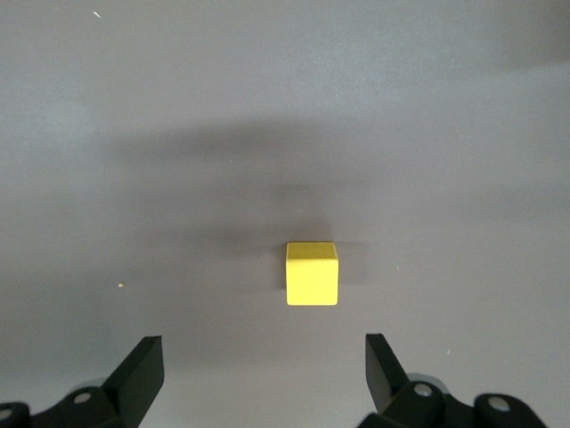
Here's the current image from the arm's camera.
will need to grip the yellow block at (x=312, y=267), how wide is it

5.0 centimetres

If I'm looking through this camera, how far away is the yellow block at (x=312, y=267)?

33.0 centimetres

